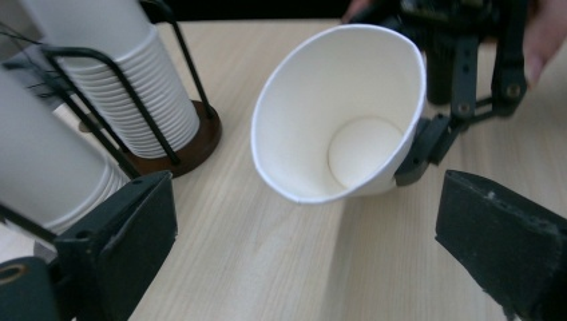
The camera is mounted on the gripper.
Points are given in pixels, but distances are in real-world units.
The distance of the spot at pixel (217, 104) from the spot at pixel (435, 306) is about 28.1 cm.
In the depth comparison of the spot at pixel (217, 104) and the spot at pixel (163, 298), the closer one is the spot at pixel (163, 298).
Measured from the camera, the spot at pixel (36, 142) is 16.6 cm away.
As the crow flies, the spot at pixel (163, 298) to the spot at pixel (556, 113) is 36.8 cm.
